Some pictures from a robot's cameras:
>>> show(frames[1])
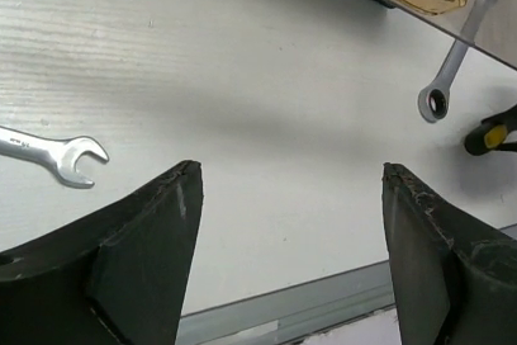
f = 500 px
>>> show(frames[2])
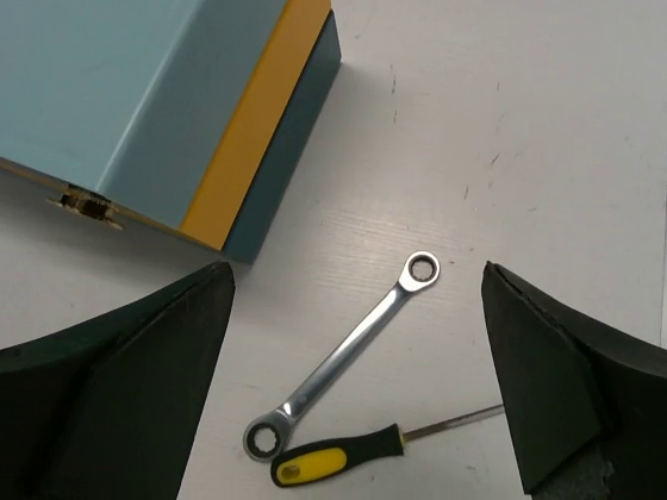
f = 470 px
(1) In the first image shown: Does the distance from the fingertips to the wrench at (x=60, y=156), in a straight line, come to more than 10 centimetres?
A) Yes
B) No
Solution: A
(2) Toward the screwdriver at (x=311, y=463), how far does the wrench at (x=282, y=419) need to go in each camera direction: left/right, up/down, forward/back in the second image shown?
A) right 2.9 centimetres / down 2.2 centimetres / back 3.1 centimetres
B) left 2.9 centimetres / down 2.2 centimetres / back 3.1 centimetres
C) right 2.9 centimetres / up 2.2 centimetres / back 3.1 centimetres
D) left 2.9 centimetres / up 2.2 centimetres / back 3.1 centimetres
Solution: A
